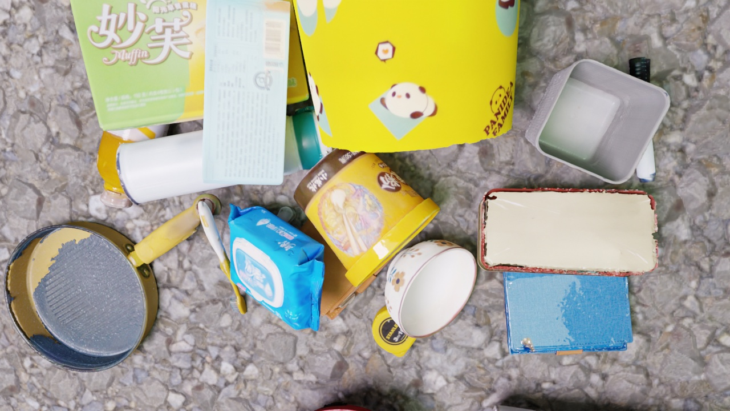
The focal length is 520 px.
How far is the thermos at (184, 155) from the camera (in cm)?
56.6
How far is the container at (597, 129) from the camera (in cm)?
51.2
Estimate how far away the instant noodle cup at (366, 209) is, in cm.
54.3
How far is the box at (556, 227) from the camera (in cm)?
54.2
